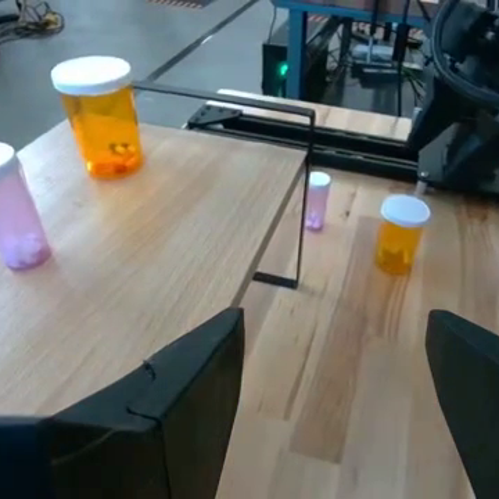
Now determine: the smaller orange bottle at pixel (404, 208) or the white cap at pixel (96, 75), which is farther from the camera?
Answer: The smaller orange bottle.
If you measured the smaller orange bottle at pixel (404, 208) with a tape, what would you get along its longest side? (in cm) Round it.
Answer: 8 cm.
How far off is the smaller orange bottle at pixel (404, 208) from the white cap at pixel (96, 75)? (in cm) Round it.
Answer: 28 cm.
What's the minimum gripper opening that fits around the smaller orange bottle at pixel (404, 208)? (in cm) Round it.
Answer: 4 cm.
